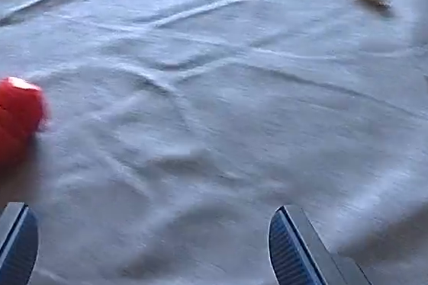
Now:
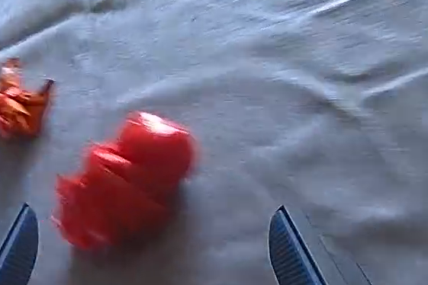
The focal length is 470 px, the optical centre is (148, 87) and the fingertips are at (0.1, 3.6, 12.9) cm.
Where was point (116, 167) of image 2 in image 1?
out of view
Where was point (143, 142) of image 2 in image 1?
[10, 93]
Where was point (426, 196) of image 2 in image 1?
[211, 141]
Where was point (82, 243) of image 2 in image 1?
out of view
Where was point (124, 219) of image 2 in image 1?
out of view
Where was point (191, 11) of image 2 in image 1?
[68, 24]
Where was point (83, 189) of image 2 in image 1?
out of view
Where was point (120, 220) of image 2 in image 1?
out of view
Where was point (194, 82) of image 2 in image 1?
[59, 71]
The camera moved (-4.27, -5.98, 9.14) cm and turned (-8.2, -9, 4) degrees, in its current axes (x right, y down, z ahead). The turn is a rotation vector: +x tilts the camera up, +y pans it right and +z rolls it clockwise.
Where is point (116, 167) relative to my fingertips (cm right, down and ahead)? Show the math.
Match in image 1: out of view, so can't triangulate
Depth: about 21.5 cm
Right of the camera = (x - centre x) * depth / focal length = (116 - 148) * 21.5 / 470 = -1.5 cm
Down from the camera = (y - centre y) * depth / focal length = (167 - 87) * 21.5 / 470 = 3.7 cm
Offset = (right, down, depth) - fingertips = (-1.5, 3.7, 21.5) - (0.1, 3.6, 12.9) = (-1.6, 0.1, 8.6) cm
Between the fingers? no
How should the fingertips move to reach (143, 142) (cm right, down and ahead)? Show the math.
Match in image 1: (10, 93)
Lens distortion: small
Without the rotation = (10, 93) rotated by (8.2, 9, -4) degrees = (85, 33)
Shift in y = 33 - 142 = -109 px
Pixels from centre = 33 - 87 = -54 px
Depth = (focal length * move down - pixels from centre * move ahead) / shift = (470 * (-5.98) - (-54) * 9.14) / (-109) = (-2810.6 - (-493.56)) / (-109) = -2317.04 / (-109) = 21.3 cm
Right of the camera = (x - centre x) * depth / focal length = (143 - 148) * 21.3 / 470 = -0.2 cm
Down from the camera = (y - centre y) * depth / focal length = (142 - 87) * 21.3 / 470 = 2.5 cm
Offset = (right, down, depth) - fingertips = (-0.2, 2.5, 21.3) - (0.1, 3.6, 12.9) = (-0.3, -1.1, 8.4) cm
Between the fingers? no
